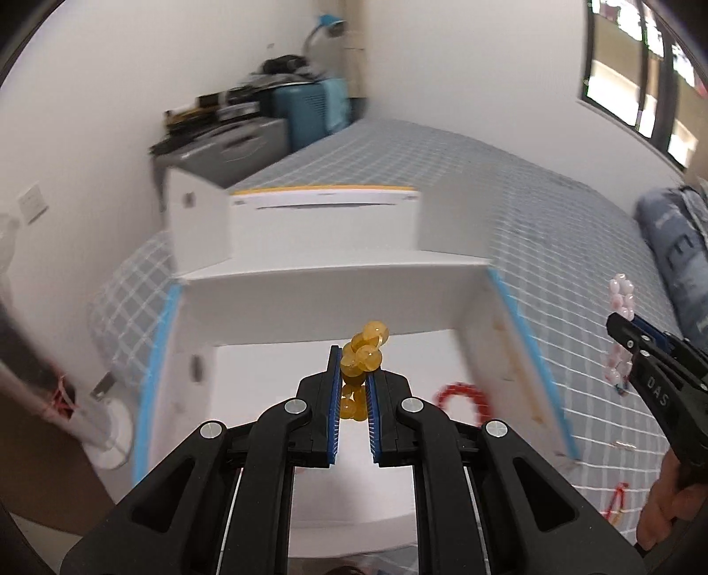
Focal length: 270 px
Where along the depth axis is pixel x=205, y=446, counting from the camera? Reply in plain English.
The distance from the camera to pixel x=205, y=446 is 2 in.
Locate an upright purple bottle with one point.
I can't tell, because I don't see any upright purple bottle.
Which has the larger depth value, pixel x=139, y=160 or the white box near x=310, y=305? Reply in plain English.
Comparing pixel x=139, y=160 with the white box near x=310, y=305, the object at greater depth is pixel x=139, y=160.
